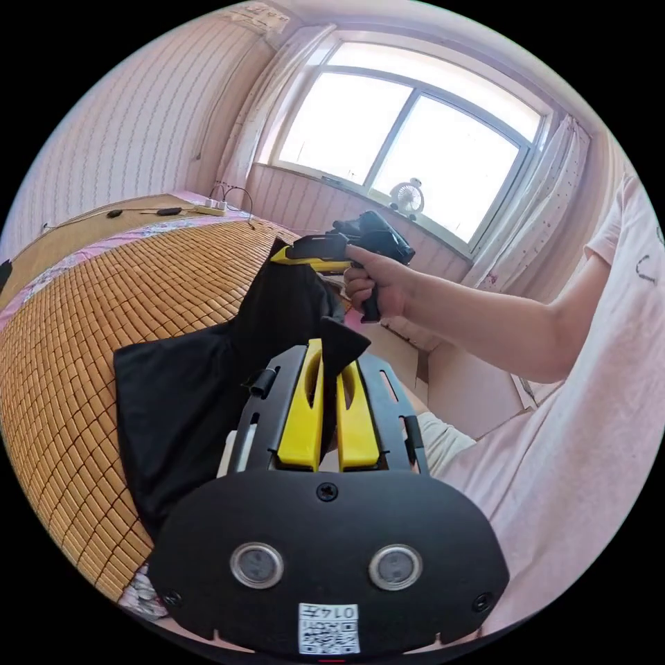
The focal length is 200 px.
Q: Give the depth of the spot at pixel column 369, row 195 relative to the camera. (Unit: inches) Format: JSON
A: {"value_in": 48}
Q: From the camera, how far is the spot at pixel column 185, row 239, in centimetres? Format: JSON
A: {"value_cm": 60}
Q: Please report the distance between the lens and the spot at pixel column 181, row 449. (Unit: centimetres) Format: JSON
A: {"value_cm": 21}
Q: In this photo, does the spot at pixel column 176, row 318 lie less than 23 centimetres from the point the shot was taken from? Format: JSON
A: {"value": false}
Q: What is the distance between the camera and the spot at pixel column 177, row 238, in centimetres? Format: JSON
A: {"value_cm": 58}
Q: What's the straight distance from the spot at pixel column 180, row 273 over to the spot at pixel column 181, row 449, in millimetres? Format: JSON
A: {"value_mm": 510}
